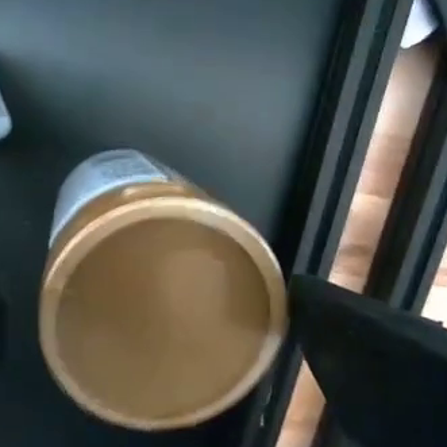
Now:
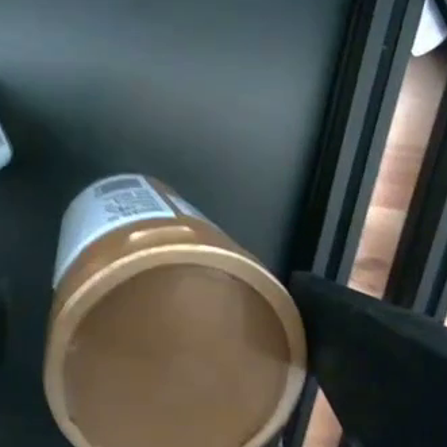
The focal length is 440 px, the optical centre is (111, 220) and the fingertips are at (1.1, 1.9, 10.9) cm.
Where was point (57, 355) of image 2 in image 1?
[51, 302]
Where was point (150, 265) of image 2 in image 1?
[140, 217]
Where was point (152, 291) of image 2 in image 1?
[142, 243]
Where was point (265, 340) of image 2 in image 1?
[246, 301]
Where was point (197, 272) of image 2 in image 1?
[185, 226]
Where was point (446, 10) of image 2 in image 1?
[436, 2]
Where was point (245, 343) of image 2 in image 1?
[226, 302]
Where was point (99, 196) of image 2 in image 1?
[95, 165]
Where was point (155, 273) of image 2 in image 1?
[145, 226]
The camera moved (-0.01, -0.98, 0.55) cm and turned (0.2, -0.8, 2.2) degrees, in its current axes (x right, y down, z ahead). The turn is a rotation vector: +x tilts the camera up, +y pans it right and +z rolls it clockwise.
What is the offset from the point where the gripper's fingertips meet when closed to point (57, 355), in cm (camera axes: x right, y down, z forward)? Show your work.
Same point in image 1: (51, 302)
Lens distortion: small
With the camera's turn undone = (51, 302) rotated by (-0.2, 0.8, -2.2) degrees = (60, 306)
Parallax in y = 306 - 355 = -49 px
Pixels from centre = 306 - 220 = 86 px
Depth = (focal length * move down - pixels from centre * move ahead) / parallax = (440 * (-0.98) - 86 * 0.55) / (-49) = (-431.2 - 47.3) / (-49) = -478.5 / (-49) = 9.8 cm
Right of the camera = (x - centre x) * depth / focal length = (57 - 111) * 9.8 / 440 = -1.2 cm
Down from the camera = (y - centre y) * depth / focal length = (355 - 220) * 9.8 / 440 = 3.0 cm
Offset = (right, down, depth) - fingertips = (-1.2, 3.0, 9.8) - (1.1, 1.9, 10.9) = (-2.3, 1.1, -1.1) cm
Would closing now pinch that exact spot? maybe
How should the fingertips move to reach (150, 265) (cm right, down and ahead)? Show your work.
Same point in image 1: (140, 217)
Lens distortion: small
With the camera's turn undone = (140, 217) rotated by (-0.2, 0.8, -2.2) degrees = (146, 217)
Parallax in y = 217 - 265 = -48 px
Pixels from centre = 217 - 220 = -3 px
Depth = (focal length * move down - pixels from centre * move ahead) / parallax = (440 * (-0.98) - (-3) * 0.55) / (-48) = (-431.2 - (-1.65)) / (-48) = -429.55 / (-48) = 8.9 cm
Right of the camera = (x - centre x) * depth / focal length = (150 - 111) * 8.9 / 440 = 0.8 cm
Down from the camera = (y - centre y) * depth / focal length = (265 - 220) * 8.9 / 440 = 0.9 cm
Offset = (right, down, depth) - fingertips = (0.8, 0.9, 8.9) - (1.1, 1.9, 10.9) = (-0.3, -1.0, -2.0) cm
Would closing now pinch that exact spot? maybe
